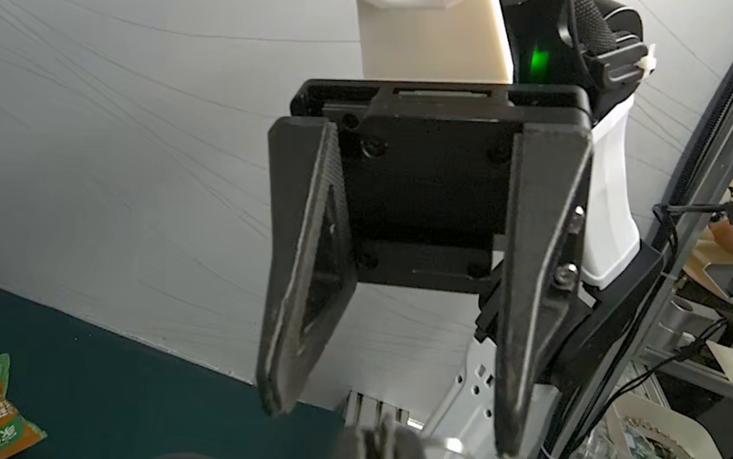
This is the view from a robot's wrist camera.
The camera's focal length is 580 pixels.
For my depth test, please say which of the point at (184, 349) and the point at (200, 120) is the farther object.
point at (184, 349)
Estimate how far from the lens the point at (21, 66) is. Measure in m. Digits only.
0.755
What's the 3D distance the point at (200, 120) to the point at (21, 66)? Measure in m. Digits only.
0.249
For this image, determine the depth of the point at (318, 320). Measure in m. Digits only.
0.189
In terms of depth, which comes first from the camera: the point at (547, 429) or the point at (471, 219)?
point at (471, 219)
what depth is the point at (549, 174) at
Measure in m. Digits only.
0.179
